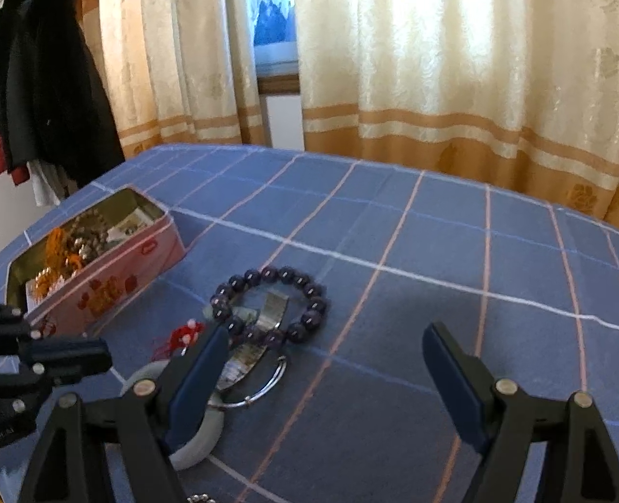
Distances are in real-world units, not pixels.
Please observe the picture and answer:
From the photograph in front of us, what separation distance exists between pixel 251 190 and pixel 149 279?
172 mm

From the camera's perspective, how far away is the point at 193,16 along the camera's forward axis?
600 mm

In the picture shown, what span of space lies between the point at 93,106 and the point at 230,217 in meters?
1.004

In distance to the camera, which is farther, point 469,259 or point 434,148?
point 434,148

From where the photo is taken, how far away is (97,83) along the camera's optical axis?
2.677 ft

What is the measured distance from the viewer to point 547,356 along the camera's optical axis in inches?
5.79

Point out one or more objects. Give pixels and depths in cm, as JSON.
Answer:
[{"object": "blue checked cloth", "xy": [501, 257], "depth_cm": 23.0}]

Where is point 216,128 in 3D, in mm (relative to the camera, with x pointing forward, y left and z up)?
(805, 279, 366)

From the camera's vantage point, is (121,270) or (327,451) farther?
(121,270)

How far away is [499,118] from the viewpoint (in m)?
0.522

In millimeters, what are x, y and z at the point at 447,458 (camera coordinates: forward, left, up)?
(115, -71, -109)

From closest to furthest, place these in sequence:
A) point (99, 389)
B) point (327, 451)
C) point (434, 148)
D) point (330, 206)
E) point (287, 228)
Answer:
point (327, 451) < point (99, 389) < point (287, 228) < point (330, 206) < point (434, 148)

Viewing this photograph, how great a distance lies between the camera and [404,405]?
146mm

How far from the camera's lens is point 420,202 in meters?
0.311

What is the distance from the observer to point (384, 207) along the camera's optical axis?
0.308 m

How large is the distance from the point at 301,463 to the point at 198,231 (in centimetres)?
25.1

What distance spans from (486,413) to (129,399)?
97 millimetres

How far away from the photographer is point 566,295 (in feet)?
0.599
